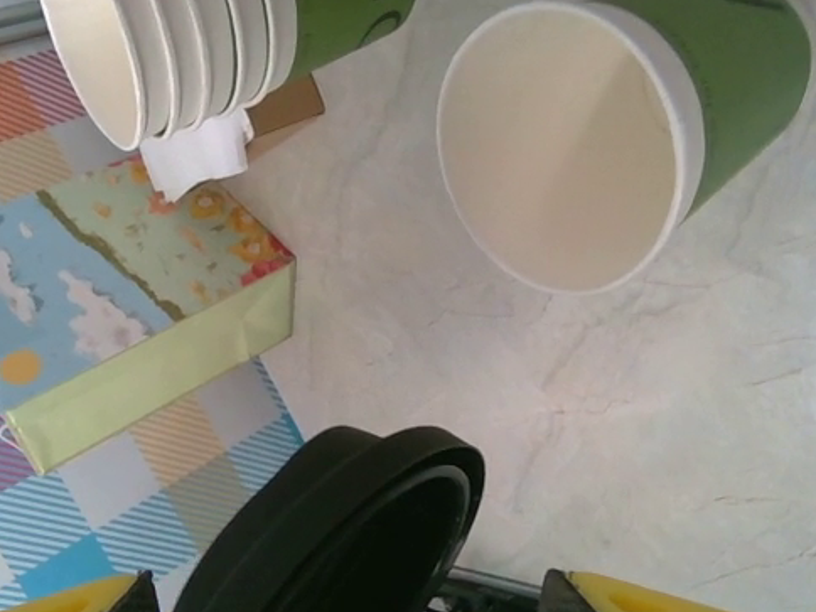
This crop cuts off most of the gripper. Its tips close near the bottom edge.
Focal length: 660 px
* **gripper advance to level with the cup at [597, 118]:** 8 in.
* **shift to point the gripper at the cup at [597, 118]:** 4 in right / 2 in up.
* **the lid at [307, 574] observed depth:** 4 in.
